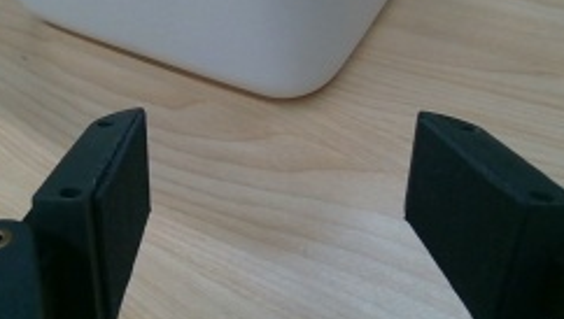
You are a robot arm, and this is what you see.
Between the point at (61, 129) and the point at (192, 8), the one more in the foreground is the point at (192, 8).
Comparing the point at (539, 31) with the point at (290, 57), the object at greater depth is the point at (539, 31).
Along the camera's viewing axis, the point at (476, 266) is 0.085 metres out.
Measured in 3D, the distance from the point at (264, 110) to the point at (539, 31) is 0.160 metres.
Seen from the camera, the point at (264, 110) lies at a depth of 0.275 metres.
